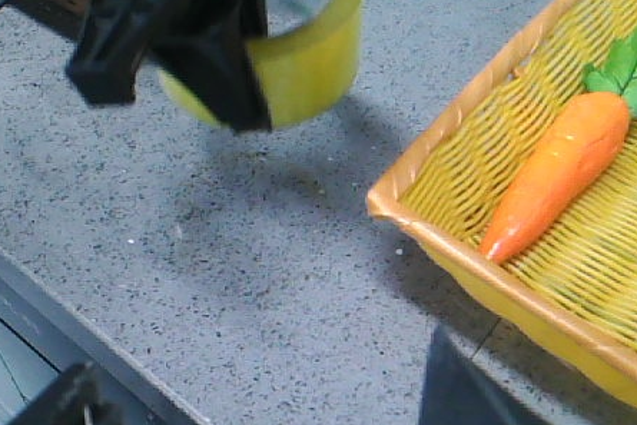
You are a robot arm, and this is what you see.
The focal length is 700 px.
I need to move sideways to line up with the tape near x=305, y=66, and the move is 20 mm right.
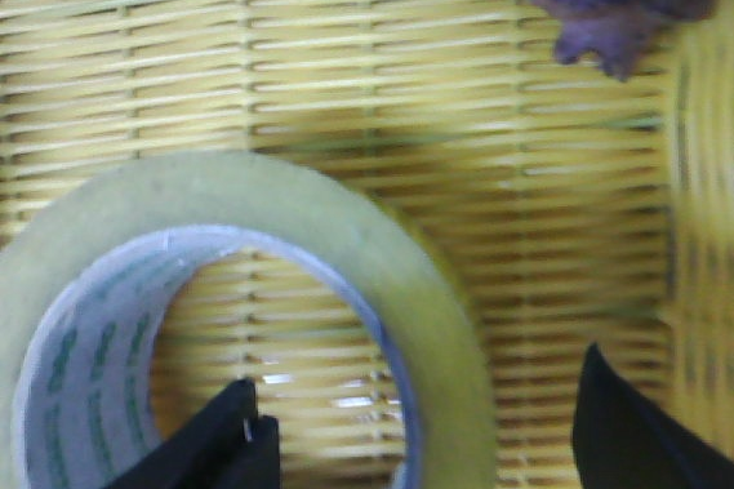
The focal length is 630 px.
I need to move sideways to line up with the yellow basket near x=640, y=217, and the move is 55 mm right.
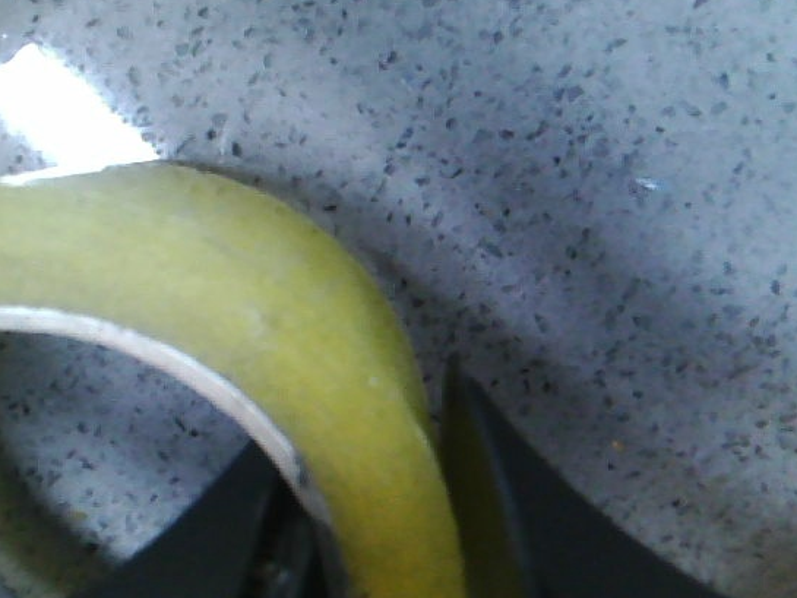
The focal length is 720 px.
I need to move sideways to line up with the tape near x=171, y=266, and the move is 25 mm left.
